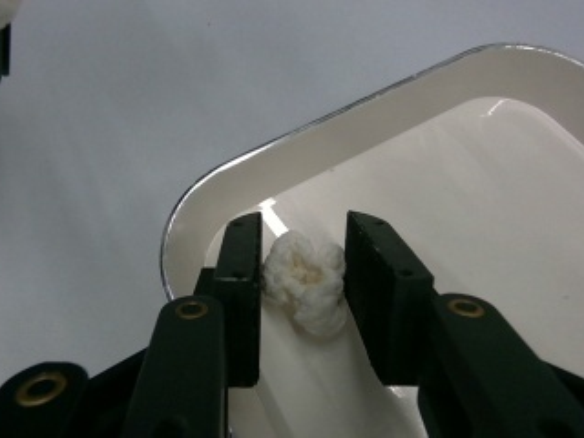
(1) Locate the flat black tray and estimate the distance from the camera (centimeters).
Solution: I can't tell, because I don't see any flat black tray.
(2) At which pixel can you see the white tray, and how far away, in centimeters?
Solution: <360, 137>, 13.3 centimeters
